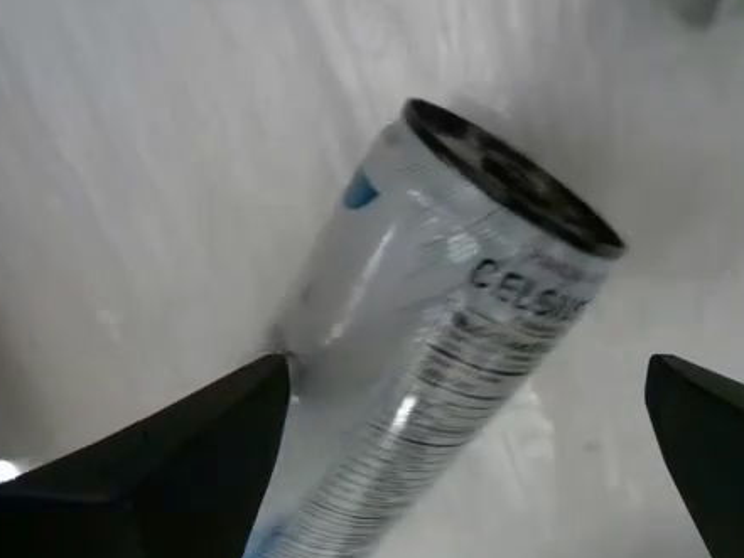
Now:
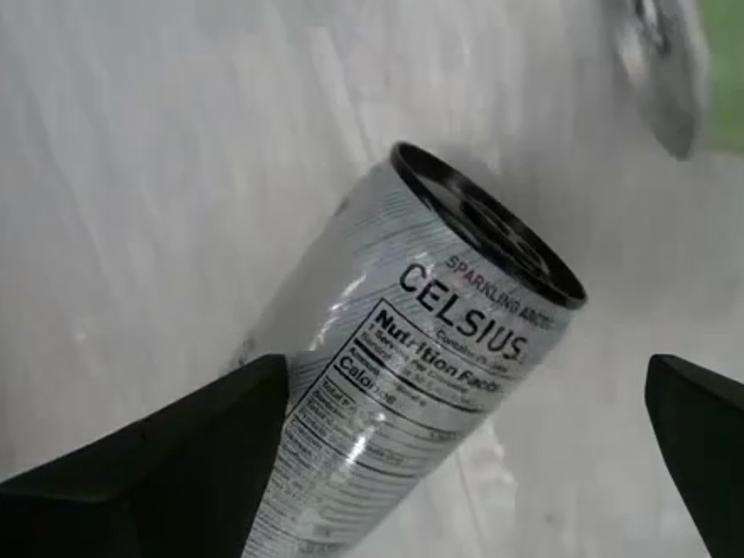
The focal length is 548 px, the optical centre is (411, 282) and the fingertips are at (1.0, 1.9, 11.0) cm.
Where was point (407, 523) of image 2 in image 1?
[448, 480]
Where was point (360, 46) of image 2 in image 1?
out of view
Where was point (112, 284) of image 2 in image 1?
[129, 265]
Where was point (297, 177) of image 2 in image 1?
[304, 140]
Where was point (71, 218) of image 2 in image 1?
[80, 201]
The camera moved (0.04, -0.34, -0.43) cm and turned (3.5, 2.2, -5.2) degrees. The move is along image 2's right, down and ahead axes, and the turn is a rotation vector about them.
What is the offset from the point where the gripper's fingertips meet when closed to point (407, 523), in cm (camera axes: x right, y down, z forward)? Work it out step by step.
Same point in image 1: (448, 480)
Lens distortion: small
With the camera's turn undone = (448, 480) rotated by (-3.5, -2.2, 5.2) degrees = (408, 520)
Shift in y = 520 - 523 = -3 px, too small to triangulate
Estimated depth ~ 18.0 cm
Right of the camera = (x - centre x) * depth / focal length = (407 - 411) * 18.0 / 548 = -0.1 cm
Down from the camera = (y - centre y) * depth / focal length = (523 - 282) * 18.0 / 548 = 7.9 cm
From the fingertips = (right, down, depth) - fingertips = (-0.1, 7.9, 18.0) - (1.0, 1.9, 11.0) = (-1.1, 6.0, 7.0) cm
Would the fingertips close on that exact spot? no
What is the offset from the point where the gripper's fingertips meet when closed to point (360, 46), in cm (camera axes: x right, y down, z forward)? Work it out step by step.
Same point in image 1: out of view, so can't triangulate
Estimated depth ~ 14.5 cm
Right of the camera = (x - centre x) * depth / focal length = (360 - 411) * 14.5 / 548 = -1.3 cm
Down from the camera = (y - centre y) * depth / focal length = (46 - 282) * 14.5 / 548 = -6.2 cm
From the fingertips = (right, down, depth) - fingertips = (-1.3, -6.2, 14.5) - (1.0, 1.9, 11.0) = (-2.3, -8.1, 3.5) cm
Would the fingertips close on that exact spot? no
